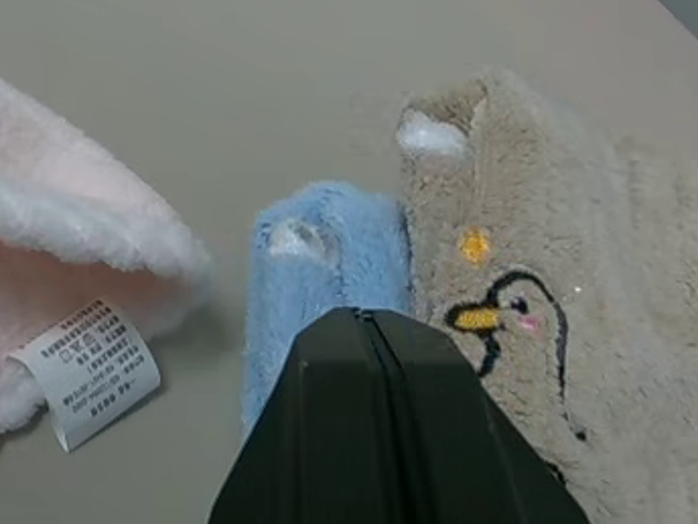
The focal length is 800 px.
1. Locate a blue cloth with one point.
313,265
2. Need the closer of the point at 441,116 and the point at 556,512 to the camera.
The point at 556,512
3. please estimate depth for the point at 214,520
0.066 metres
